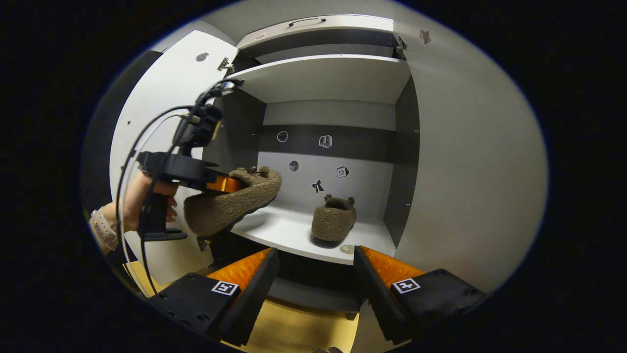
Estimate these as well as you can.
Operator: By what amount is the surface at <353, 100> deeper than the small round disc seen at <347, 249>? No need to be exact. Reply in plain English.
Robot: 0.19 m behind.
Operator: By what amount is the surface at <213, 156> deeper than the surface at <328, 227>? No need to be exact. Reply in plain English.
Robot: 0.09 m behind.
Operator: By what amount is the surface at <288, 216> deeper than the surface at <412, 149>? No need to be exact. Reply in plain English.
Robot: 0.16 m behind.
